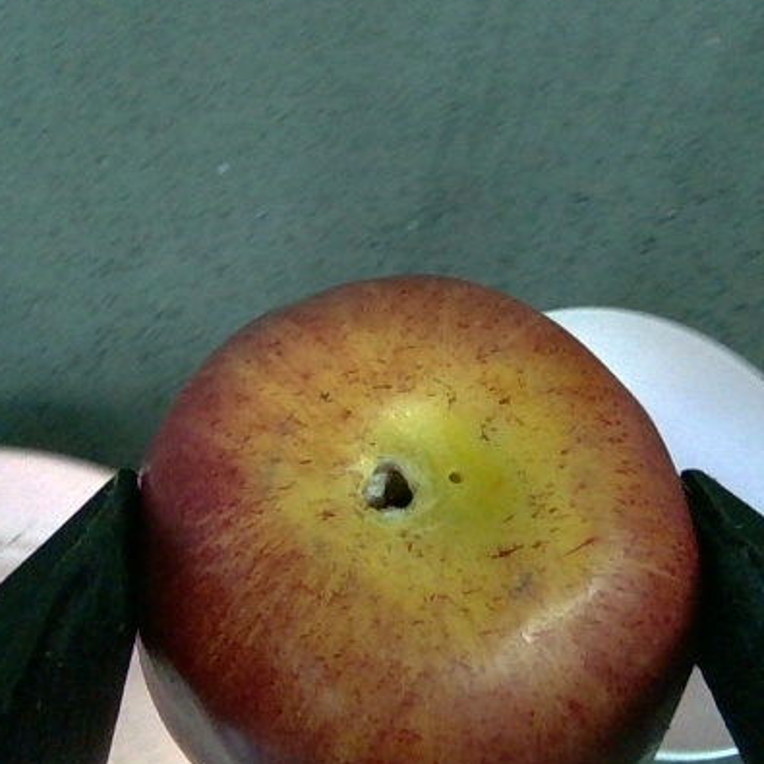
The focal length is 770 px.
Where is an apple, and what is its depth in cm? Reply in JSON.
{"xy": [422, 559], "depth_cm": 8.0}
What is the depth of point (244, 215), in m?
0.31
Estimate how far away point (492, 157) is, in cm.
33.5
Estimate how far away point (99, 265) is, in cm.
29.6
